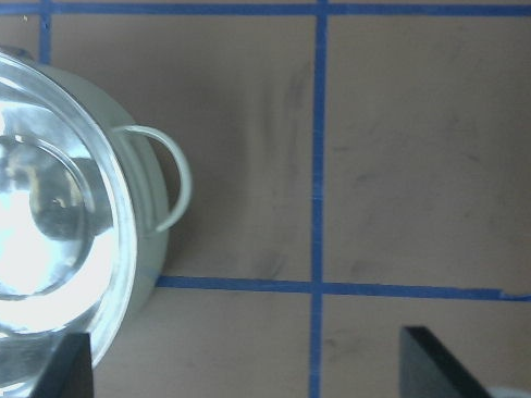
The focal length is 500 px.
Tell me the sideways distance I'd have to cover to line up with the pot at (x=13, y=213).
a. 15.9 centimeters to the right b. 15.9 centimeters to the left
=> b.
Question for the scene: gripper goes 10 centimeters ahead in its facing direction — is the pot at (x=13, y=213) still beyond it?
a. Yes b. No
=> a.
